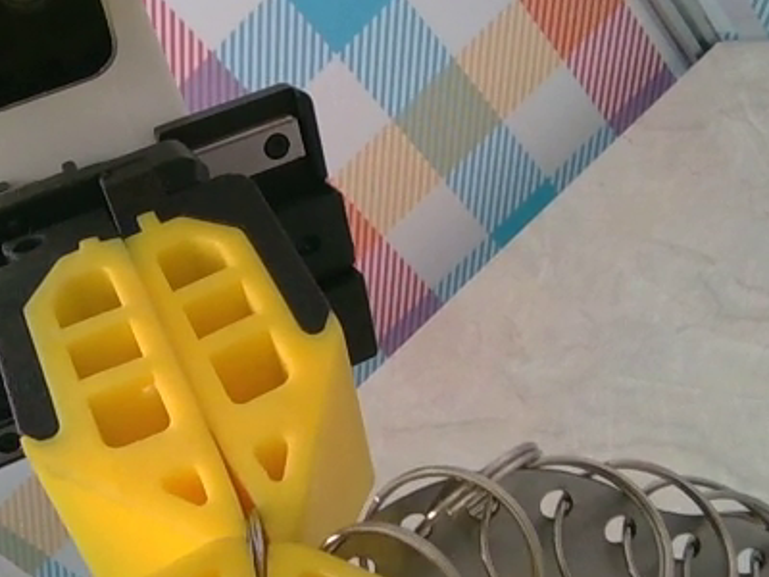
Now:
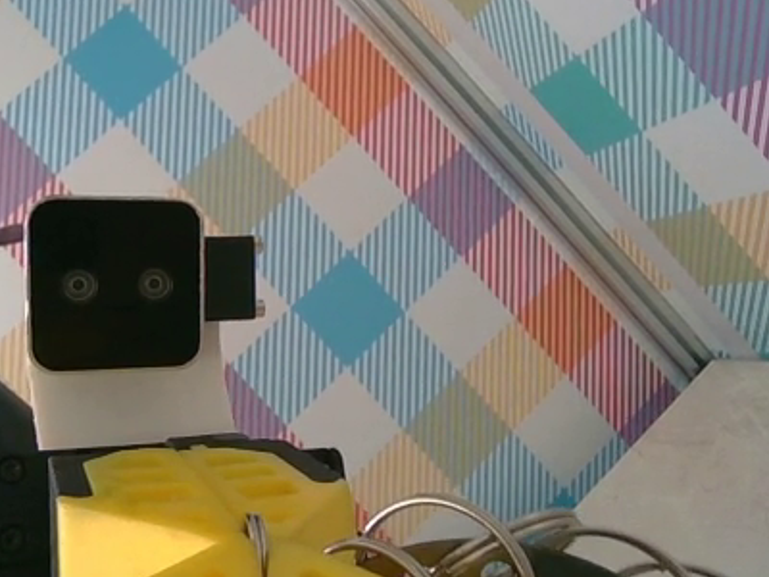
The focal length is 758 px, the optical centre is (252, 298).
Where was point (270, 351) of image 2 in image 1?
[254, 36]
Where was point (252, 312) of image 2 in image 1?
moved
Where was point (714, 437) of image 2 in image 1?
[708, 121]
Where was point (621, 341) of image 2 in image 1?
[626, 23]
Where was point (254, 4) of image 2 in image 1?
out of view
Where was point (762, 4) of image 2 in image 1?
out of view
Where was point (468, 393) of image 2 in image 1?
[461, 81]
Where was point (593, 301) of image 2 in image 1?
out of view
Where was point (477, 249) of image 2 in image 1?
out of view
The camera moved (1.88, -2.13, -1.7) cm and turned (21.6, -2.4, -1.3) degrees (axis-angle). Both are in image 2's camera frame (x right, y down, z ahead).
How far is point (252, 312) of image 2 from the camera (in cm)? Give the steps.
Same point in image 1: it moved, so can't triangulate
Depth ≈ 19.7 cm
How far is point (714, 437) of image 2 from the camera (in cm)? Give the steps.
Same point in image 1: (708, 121)
Lens distortion: small
With the camera's turn undone = (708, 121) rotated by (-21.6, 2.4, 1.3) degrees = (747, 421)
Shift in x = 747 − 714 = 33 px
Pixels from centre = 747 − 252 = 495 px
Depth = (focal length × move right − pixels from centre × move ahead) ÷ shift = (758 × 1.88 − 495 × (-1.7)) ÷ 33 = (1425.04 − (-841.5)) ÷ 33 = 2266.54 ÷ 33 = 68.7 cm
